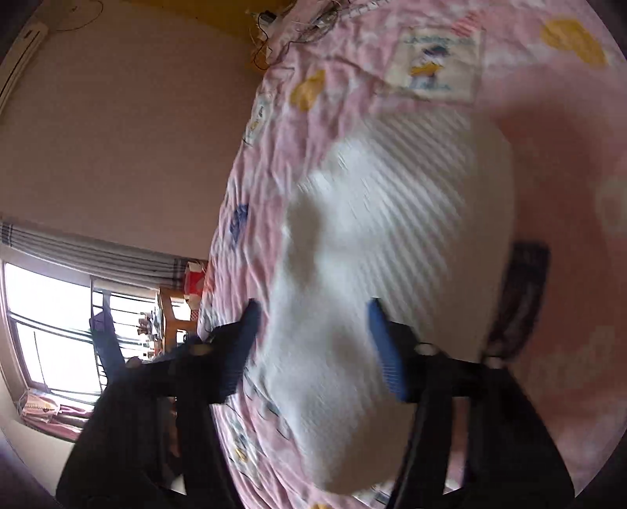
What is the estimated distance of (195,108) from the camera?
3.835 feet

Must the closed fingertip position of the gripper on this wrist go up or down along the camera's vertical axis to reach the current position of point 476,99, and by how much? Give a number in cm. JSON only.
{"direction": "up", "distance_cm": 20.5}

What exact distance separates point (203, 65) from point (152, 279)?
156.8 cm

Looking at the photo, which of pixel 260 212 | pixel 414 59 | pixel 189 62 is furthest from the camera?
pixel 189 62

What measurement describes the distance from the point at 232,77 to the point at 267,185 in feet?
4.187

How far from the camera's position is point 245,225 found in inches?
21.70

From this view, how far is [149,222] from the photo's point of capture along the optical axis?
1.142 metres

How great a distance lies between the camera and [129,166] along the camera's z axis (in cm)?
100.2

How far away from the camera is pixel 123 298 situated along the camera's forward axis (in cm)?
149.5

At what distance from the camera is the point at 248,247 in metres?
0.519

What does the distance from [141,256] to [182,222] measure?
0.628 metres

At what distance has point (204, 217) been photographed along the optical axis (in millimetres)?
1359

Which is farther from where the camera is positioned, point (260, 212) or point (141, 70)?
point (141, 70)

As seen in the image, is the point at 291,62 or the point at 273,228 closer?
the point at 273,228

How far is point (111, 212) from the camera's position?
0.977 metres

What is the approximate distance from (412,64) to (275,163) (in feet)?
1.131

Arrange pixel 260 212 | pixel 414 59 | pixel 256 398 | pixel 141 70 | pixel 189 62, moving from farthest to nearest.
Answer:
pixel 189 62, pixel 141 70, pixel 260 212, pixel 256 398, pixel 414 59

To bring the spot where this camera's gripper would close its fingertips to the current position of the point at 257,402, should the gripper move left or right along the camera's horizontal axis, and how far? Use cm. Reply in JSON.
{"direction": "left", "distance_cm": 11.1}

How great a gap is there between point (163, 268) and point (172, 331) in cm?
63.8

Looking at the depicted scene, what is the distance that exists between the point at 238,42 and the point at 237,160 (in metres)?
1.251

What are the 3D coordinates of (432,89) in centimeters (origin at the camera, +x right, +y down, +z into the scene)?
(16.0, -20.5, 25.0)

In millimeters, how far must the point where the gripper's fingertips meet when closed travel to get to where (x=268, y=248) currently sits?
341

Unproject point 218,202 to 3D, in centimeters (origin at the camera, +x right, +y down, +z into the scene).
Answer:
(-59.2, -24.5, 139.9)

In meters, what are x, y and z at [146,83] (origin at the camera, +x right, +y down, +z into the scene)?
(-0.978, -0.923, 0.923)

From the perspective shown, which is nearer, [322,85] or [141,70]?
[322,85]

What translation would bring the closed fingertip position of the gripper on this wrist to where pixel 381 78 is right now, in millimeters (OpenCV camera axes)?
(110, -306, 194)

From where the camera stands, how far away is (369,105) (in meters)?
0.333
